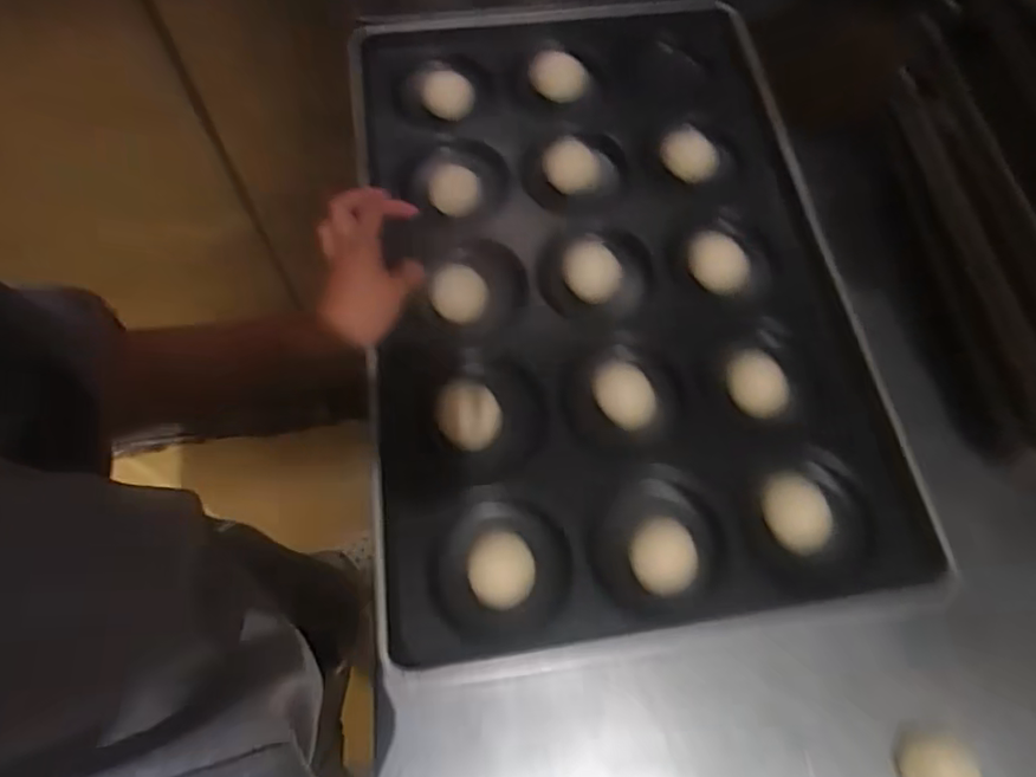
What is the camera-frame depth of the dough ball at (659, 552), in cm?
49.1
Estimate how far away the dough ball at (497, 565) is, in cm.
48.7
